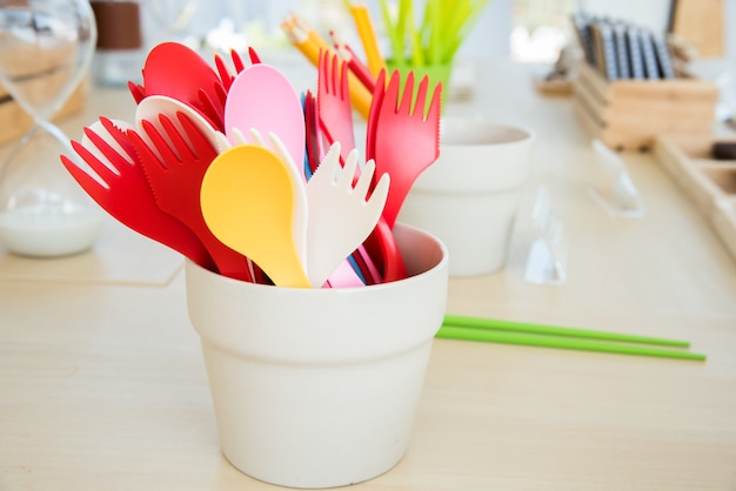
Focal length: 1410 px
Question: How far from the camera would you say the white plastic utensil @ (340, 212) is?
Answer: about 65.2cm

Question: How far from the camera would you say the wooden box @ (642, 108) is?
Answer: about 151.6cm

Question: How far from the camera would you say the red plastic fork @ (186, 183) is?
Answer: about 65.3cm

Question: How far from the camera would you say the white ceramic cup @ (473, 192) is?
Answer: about 98.3cm

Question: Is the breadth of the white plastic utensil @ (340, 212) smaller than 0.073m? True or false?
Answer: true

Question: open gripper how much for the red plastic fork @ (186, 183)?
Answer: about 3.5cm

